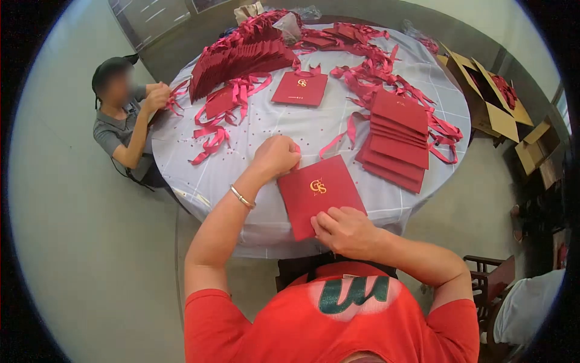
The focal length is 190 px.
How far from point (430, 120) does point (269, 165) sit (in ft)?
1.501

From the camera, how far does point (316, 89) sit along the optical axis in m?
0.484

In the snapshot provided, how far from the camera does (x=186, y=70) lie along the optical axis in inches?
29.25

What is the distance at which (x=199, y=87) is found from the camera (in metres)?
0.547

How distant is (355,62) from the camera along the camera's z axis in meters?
0.533

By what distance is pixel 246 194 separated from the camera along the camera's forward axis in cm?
29.5

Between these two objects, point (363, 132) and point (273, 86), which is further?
point (273, 86)

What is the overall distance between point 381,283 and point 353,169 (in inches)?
9.25

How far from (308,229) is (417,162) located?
26.0 centimetres

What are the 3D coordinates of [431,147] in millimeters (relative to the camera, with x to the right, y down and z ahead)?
(346, -91, 370)

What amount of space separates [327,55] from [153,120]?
2.294 feet

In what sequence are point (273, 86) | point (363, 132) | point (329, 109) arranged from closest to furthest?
point (363, 132) → point (329, 109) → point (273, 86)

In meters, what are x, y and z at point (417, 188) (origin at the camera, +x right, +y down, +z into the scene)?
(0.263, 0.009, 0.334)

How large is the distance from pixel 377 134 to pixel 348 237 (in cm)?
22.5

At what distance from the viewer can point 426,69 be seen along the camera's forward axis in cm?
47.7

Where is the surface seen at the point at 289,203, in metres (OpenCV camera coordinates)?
(-0.010, 0.038, 0.360)

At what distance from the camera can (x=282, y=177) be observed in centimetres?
38.9

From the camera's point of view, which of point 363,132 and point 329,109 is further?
point 329,109

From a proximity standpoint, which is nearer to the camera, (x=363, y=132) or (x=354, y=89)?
(x=363, y=132)

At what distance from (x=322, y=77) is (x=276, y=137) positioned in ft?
1.026

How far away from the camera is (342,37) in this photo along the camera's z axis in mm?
583

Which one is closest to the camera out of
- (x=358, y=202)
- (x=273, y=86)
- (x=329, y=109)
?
(x=358, y=202)

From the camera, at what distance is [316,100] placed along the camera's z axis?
0.474 m
